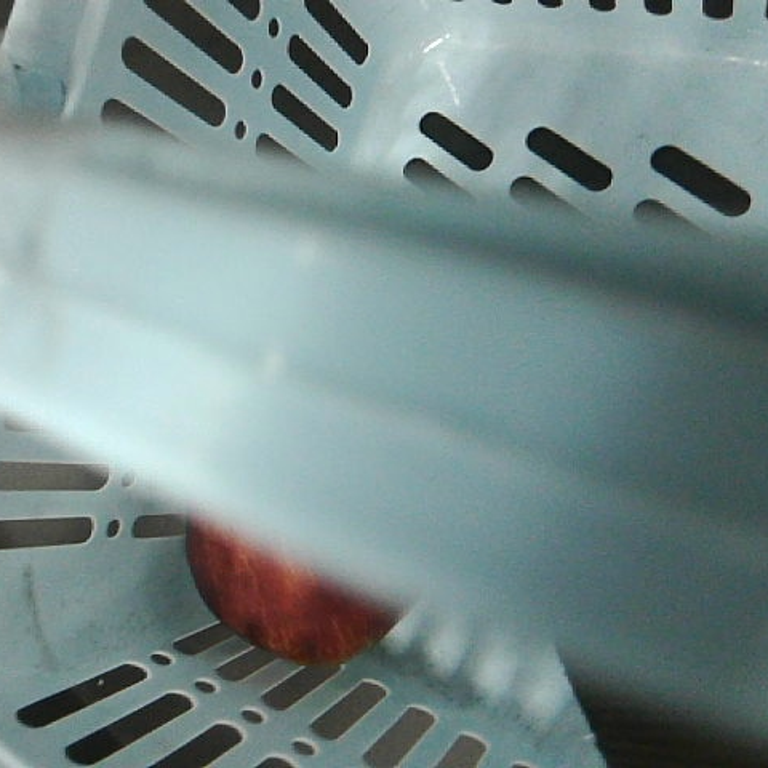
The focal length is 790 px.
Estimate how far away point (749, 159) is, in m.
0.26
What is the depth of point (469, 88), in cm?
30.1
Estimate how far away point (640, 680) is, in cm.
10.0
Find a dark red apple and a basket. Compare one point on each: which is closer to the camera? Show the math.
Dark red apple: pixel (276, 600), depth ≈ 23.8 cm
Basket: pixel (567, 104), depth ≈ 28.6 cm
Depths: 23.8 < 28.6
Closer: dark red apple
